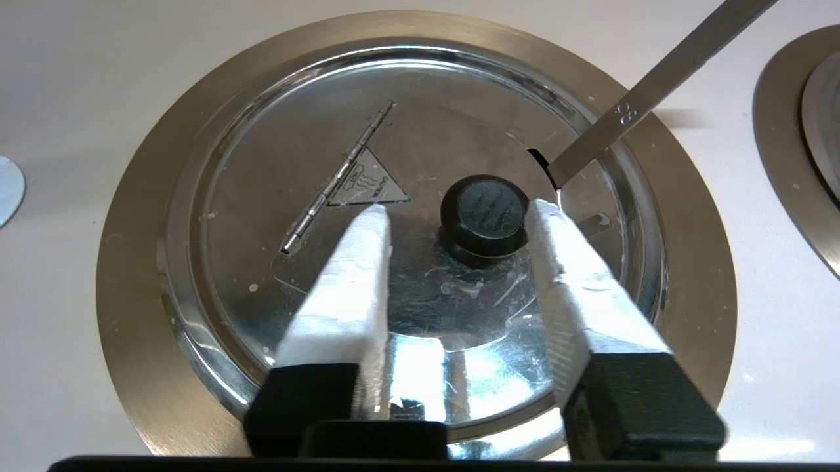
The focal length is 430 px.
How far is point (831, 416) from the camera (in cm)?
18.6
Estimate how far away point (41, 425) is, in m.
0.166
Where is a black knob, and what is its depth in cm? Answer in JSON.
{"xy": [485, 202], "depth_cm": 19.7}
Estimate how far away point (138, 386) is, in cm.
17.2
